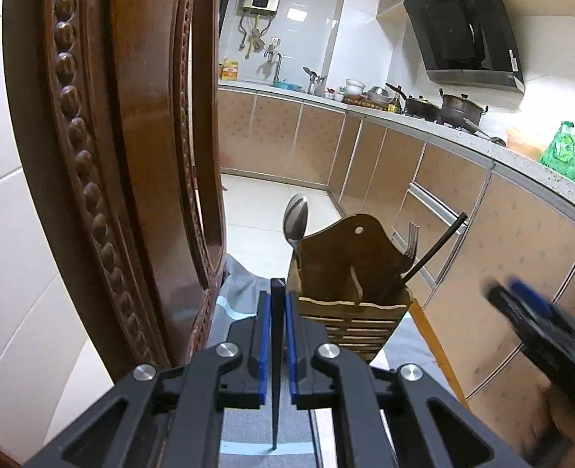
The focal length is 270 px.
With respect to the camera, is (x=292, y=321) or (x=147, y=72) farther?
(x=147, y=72)

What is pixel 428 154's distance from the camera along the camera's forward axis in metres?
0.97

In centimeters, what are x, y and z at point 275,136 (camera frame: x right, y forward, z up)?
(-9.2, 209.9, 80.5)

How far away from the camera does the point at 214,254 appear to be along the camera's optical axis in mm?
357

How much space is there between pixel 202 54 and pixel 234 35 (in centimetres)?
247.1

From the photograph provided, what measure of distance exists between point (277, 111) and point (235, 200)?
825 millimetres

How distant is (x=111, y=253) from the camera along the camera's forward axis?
4.09 inches

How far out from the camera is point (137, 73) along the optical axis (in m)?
0.11

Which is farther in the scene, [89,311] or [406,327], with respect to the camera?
[406,327]

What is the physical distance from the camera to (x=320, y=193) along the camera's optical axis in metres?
2.27

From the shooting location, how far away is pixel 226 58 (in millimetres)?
2124

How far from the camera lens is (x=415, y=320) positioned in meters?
0.45

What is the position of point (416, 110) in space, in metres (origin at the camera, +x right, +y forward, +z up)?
(0.819, 1.416, 0.768)

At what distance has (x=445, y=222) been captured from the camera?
831 mm

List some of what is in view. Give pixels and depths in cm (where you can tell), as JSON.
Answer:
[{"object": "fork", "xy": [412, 250]}, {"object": "range hood", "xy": [463, 46], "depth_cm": 103.1}, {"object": "wooden utensil holder", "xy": [346, 303], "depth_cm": 27.7}, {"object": "thin black chopstick", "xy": [276, 372]}, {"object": "green bag", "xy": [570, 155]}, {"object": "spoon", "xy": [296, 220], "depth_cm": 29.9}]

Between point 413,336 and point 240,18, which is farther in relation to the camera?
point 240,18

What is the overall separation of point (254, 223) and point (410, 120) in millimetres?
1023

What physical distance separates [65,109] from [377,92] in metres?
2.24
